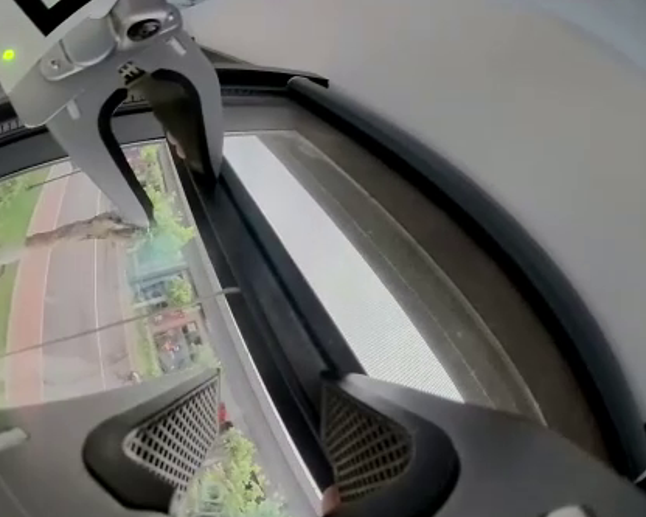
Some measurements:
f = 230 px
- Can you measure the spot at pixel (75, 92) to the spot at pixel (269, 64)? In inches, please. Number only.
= 33
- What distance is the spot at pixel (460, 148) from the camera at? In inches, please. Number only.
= 14
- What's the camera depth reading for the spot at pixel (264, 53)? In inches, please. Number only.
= 25
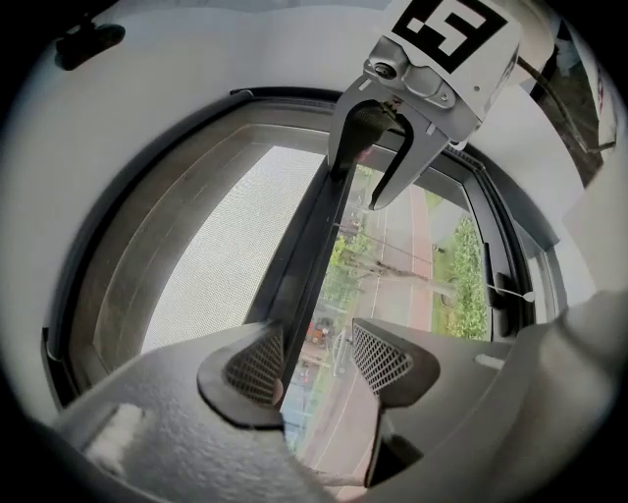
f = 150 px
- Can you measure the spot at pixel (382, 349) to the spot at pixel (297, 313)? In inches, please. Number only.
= 2
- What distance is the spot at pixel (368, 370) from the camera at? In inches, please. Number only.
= 3
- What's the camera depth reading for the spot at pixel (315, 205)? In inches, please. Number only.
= 5
